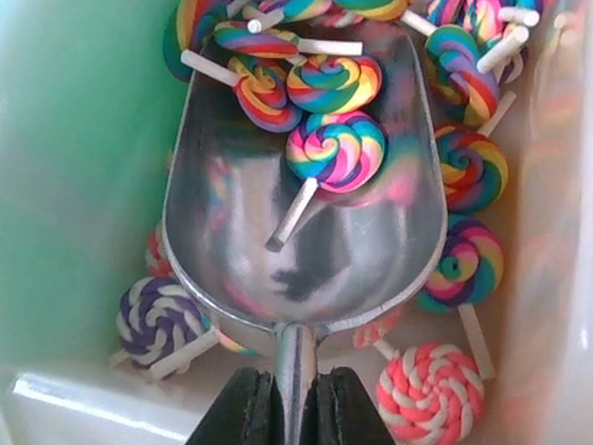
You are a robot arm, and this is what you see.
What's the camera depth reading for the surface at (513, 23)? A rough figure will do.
0.14 m.

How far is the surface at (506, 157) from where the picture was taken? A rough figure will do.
0.15 m.

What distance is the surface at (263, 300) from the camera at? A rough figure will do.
0.12 m.

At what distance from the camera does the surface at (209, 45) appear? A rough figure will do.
0.15 m.

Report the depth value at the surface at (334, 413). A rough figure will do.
0.08 m.

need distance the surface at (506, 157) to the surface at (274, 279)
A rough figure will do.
0.07 m.

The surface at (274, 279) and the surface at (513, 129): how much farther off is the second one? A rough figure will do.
0.03 m.

